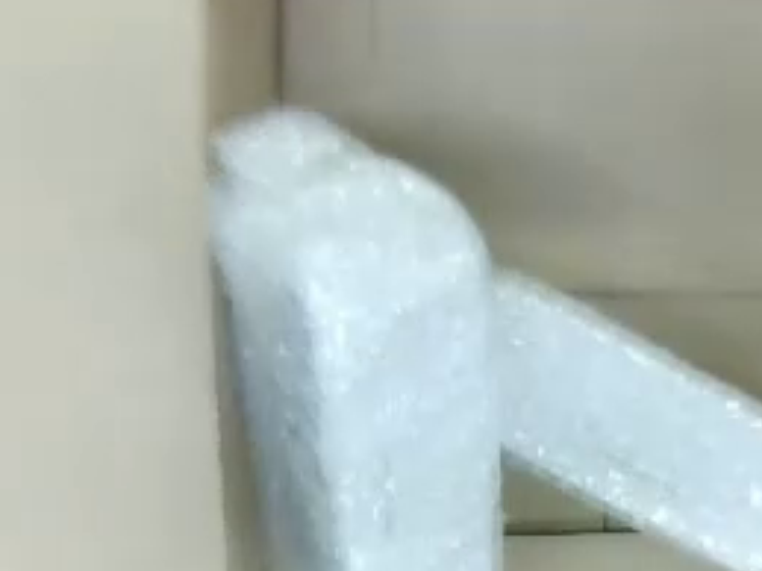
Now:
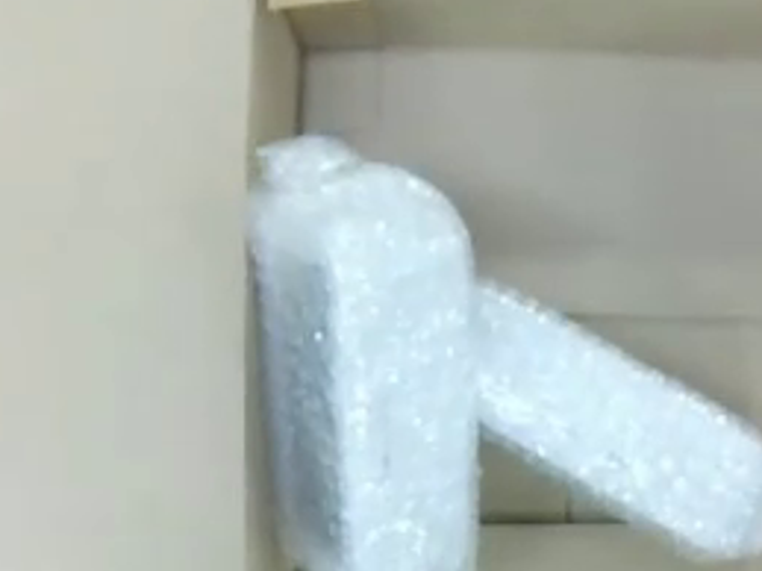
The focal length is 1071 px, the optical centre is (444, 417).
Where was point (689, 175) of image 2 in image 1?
[746, 122]
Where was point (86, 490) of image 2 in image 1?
[38, 555]
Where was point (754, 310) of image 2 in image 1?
out of view
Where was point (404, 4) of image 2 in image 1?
out of view
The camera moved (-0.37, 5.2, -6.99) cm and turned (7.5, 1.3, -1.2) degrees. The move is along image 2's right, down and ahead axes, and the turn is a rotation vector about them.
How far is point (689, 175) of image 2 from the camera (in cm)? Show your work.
In image 1: (746, 122)
Lens distortion: too large to triangulate
Depth ≈ 47.3 cm
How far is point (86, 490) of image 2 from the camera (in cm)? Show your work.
In image 1: (38, 555)
Lens distortion: too large to triangulate
Depth ≈ 36.2 cm
